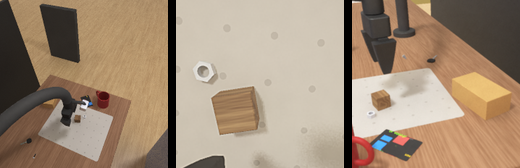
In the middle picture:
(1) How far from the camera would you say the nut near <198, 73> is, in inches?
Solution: Seen from the camera, the nut near <198, 73> lies at a depth of 7.8 inches.
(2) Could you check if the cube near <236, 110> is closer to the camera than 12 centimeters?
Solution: Nope
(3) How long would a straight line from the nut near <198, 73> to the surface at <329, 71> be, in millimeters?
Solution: The distance of the nut near <198, 73> from the surface at <329, 71> is about 116 millimeters.
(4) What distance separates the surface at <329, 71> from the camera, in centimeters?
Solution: From the lens, the surface at <329, 71> is about 19.5 centimeters away.
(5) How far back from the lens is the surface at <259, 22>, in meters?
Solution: The surface at <259, 22> lies at roughly 0.193 meters from the camera.
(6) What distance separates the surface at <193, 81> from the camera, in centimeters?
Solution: Along the camera's viewing axis, the surface at <193, 81> is 20.4 centimeters out.
